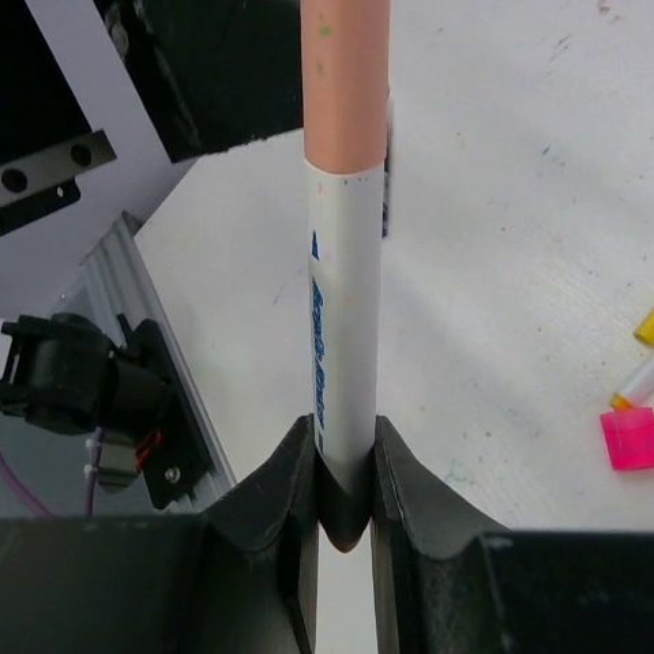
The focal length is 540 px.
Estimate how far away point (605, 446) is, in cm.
29.8
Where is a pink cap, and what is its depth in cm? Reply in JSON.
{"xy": [631, 432], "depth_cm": 28.0}
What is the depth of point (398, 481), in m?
0.094
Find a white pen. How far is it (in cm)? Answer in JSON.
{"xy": [344, 30], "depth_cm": 6.7}
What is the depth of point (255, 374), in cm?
47.0
